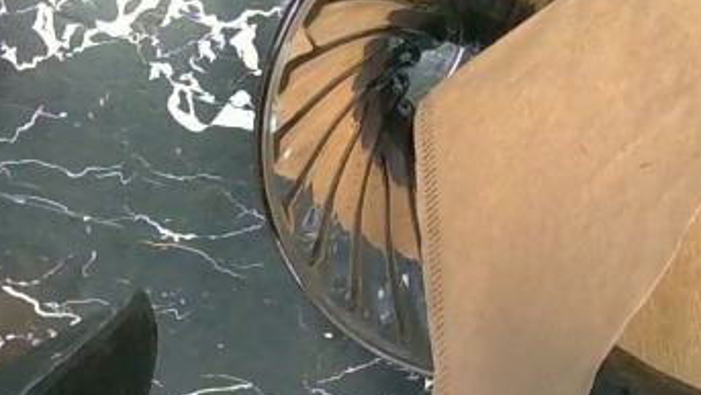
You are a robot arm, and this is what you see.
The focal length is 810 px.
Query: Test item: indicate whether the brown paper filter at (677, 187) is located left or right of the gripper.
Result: right
